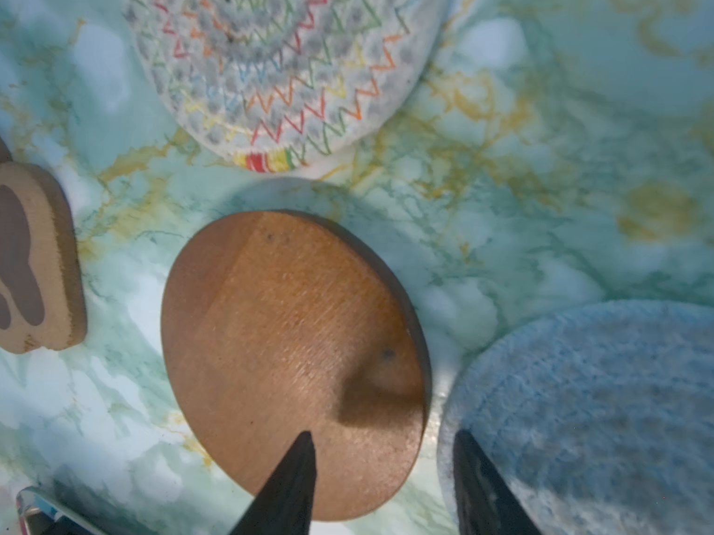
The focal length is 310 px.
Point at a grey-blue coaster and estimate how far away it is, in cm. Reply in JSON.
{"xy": [638, 409], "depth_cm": 7.9}
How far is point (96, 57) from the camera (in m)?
0.122
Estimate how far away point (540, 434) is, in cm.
8.8
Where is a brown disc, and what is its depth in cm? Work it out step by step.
Pixel: (288, 336)
Opposite edges: (247, 212), (350, 519)
Apparent size = sqrt((350 - 247)^2 + (519 - 212)^2) = 324 px
True size: about 10.5 cm
Depth = focal length * true size / apparent size = 310 * 10.5 / 324 = 10.0 cm
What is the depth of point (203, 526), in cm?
16.2
